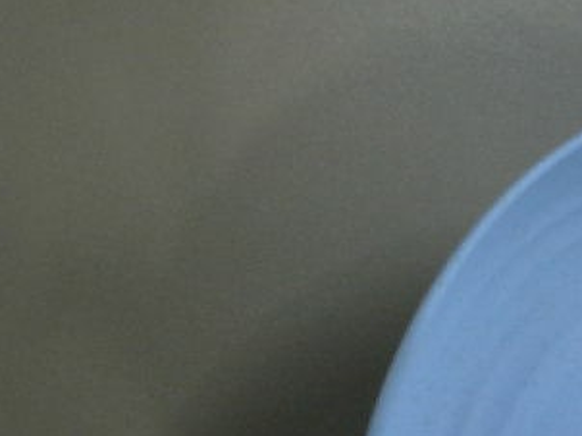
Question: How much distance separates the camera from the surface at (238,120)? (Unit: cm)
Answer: 23 cm

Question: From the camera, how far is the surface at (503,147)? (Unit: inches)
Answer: 10 in

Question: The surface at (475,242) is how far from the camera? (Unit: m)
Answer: 0.19 m

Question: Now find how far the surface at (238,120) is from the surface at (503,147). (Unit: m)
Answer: 0.07 m

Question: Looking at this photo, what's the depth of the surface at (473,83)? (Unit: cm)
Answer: 25 cm

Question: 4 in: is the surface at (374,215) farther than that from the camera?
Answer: Yes

